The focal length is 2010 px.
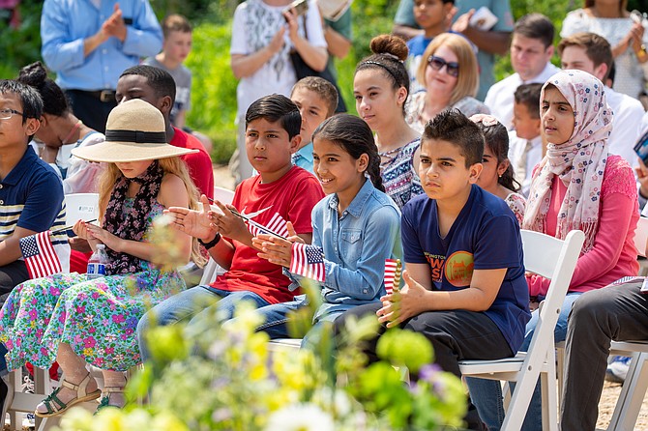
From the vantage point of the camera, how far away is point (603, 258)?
8.41 meters

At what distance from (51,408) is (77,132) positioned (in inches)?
120

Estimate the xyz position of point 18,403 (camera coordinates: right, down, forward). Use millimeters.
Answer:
(-1365, 842, 9000)

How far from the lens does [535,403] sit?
317 inches

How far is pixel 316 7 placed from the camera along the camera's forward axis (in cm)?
1503

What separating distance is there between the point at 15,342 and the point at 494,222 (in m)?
2.30

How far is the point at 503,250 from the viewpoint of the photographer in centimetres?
716

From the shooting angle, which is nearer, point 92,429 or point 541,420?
point 92,429

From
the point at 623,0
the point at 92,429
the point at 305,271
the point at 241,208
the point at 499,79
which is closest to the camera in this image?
the point at 92,429

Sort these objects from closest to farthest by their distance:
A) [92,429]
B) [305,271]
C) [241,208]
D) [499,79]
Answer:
[92,429] < [305,271] < [241,208] < [499,79]

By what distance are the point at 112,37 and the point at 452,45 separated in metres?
4.03

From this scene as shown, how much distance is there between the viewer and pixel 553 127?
8836mm

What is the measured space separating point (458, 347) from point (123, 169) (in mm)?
2372

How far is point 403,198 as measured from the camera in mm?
9523

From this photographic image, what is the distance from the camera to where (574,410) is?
772cm

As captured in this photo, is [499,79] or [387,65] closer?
[387,65]

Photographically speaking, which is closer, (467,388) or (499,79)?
(467,388)

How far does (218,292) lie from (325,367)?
16.6 ft

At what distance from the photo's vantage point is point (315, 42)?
14.9 meters

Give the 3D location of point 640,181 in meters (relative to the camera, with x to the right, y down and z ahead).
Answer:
(1.62, -0.18, 10.27)

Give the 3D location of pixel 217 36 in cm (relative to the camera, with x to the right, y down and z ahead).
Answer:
(-157, -263, 2948)

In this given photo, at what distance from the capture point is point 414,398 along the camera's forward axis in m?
3.32

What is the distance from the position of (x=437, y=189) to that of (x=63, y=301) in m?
1.86
